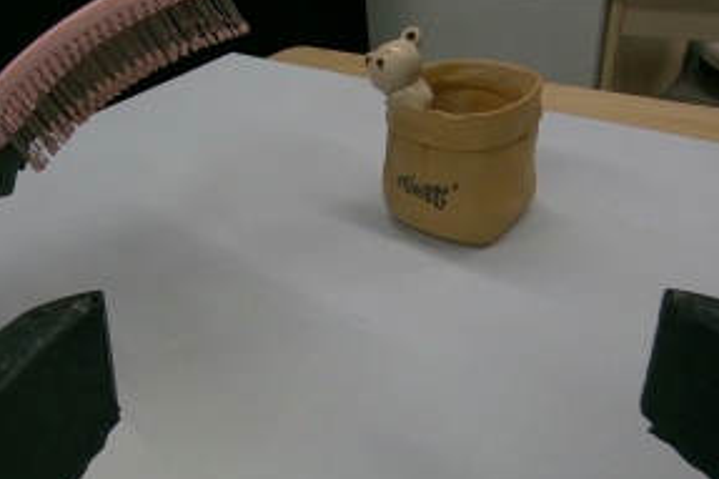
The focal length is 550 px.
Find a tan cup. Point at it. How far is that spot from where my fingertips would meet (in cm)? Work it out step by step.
Where the fingertips would meet: pixel (370, 304), depth ≈ 11.2 cm
Tan cup: pixel (459, 161), depth ≈ 26.5 cm
Forward = object depth - fingertip depth = 26.5 - 11.2 = 15.3 cm
Right of the fingertips ≈ 5.6 cm
Down from the fingertips ≈ -6.1 cm
Straight-line distance = √(forward² + right² + down²) = √(15.3² + 5.6² + (-6.1)²) = 17.4 cm
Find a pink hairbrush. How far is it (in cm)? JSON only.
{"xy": [166, 16], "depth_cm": 21.7}
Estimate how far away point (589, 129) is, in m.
0.377
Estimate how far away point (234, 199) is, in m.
0.382
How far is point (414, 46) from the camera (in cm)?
26.6
